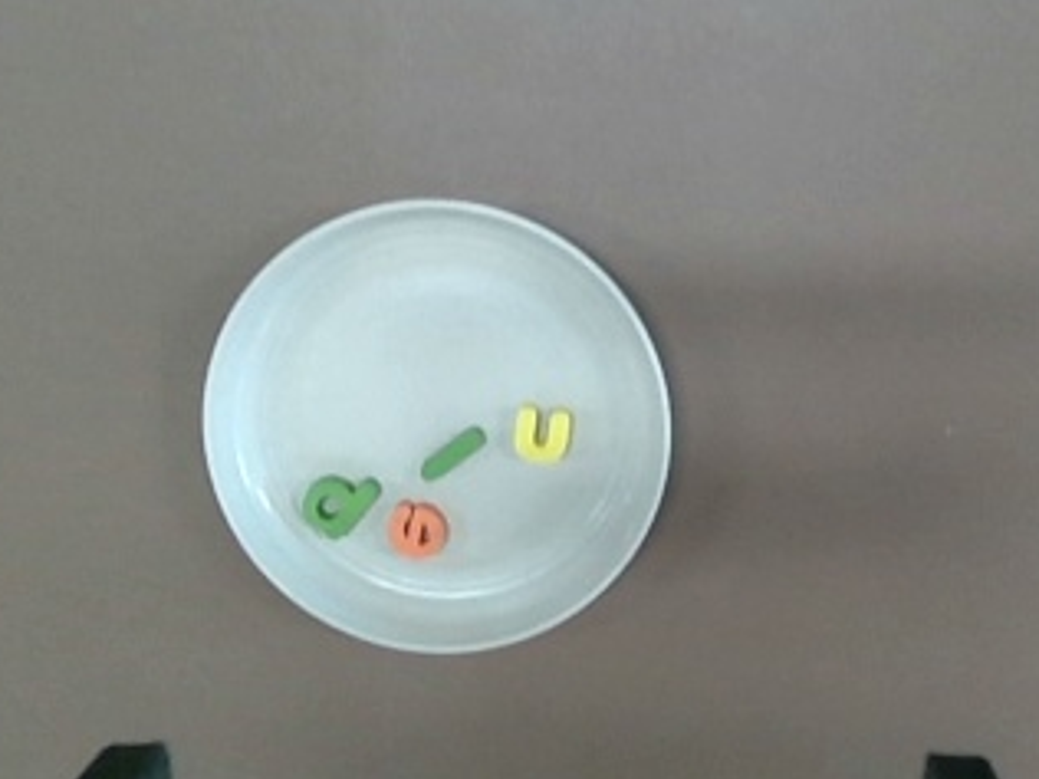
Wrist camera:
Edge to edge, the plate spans 7.8 inches.
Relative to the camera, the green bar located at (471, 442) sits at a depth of 22.0 inches.
